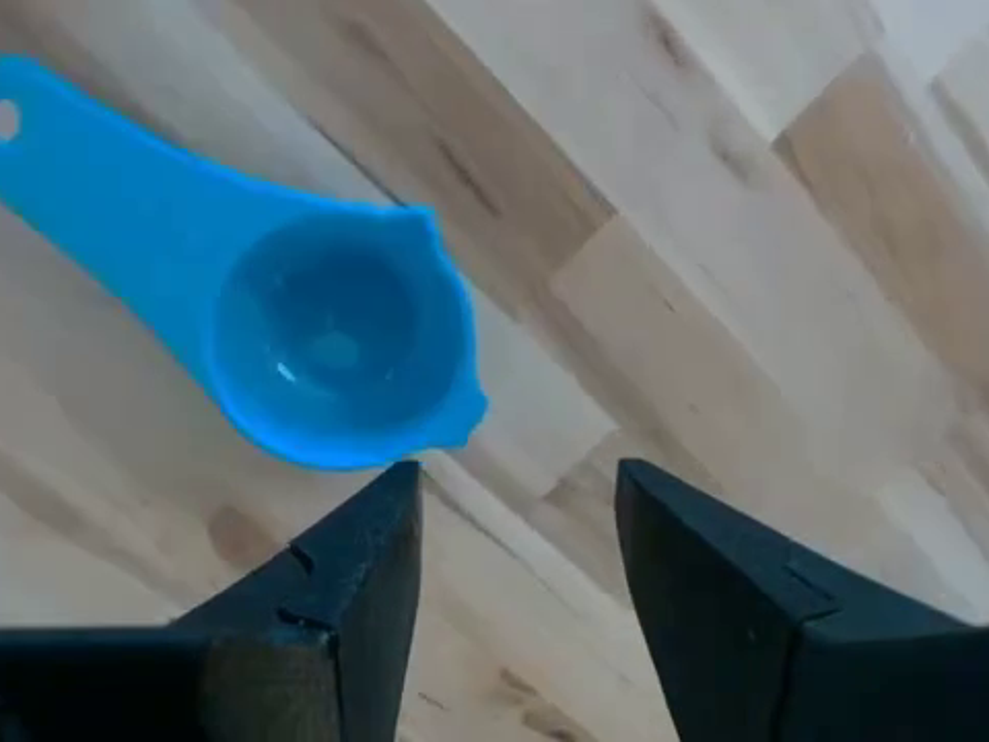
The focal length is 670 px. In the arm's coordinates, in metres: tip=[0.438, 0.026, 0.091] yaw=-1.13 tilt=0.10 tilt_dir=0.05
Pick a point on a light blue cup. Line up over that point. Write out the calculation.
Light blue cup: at (293, 287)
Going straight down, the gripper lands at: (488, 352)
Error right in the picture ~ -0.051 m
Error up in the picture ~ 0.023 m
Picture right, in the arm's axes = (cos(yaw), sin(yaw)) = (cos(-1.13), sin(-1.13)) = (0.427, -0.904)
Picture up, in the arm's axes = (-sin(yaw), cos(yaw)) = (0.904, 0.427)
Move = error right * picture right + error up * picture up = -0.051 * (0.427, -0.904) + 0.023 * (0.904, 0.427) = (-0.001, 0.056) m
Target = tip + move = (0.438, 0.026) + (-0.001, 0.056) = (0.437, 0.082) m
Distance to move = sqrt((-0.001)**2 + 0.056**2) = 0.056 m
Lined up before moving (within 0.02 m)? 0.056 >= 0.02, so no
